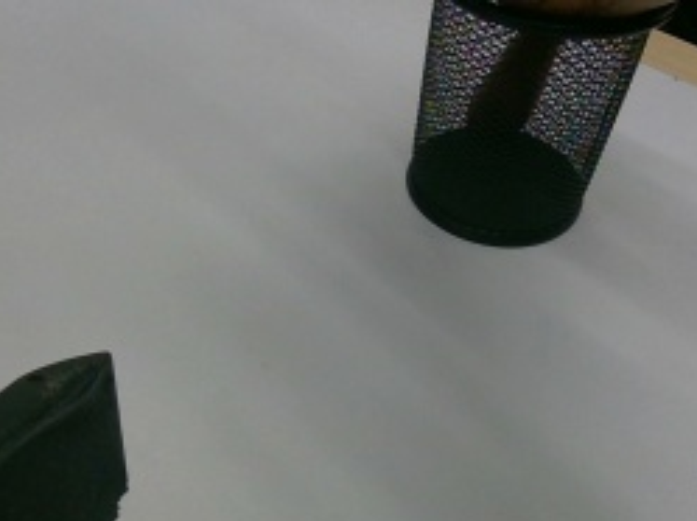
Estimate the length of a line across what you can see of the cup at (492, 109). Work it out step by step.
True size ≈ 7.5 cm
Edge pixels: (421, 98), (612, 128)
Apparent size = √((612 - 421)² + (128 - 98)²) = 193 px
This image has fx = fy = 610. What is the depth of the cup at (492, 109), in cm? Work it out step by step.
Distance from the camera = focal length · true size / apparent size = 610 · 7.5 / 193 = 23.7 cm
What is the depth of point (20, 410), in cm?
7.0
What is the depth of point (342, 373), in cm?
22.1
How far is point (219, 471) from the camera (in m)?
0.195
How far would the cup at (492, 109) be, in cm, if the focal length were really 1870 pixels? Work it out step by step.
Distance from the camera = focal length · true size / apparent size = 1870 · 7.5 / 193 = 72.7 cm
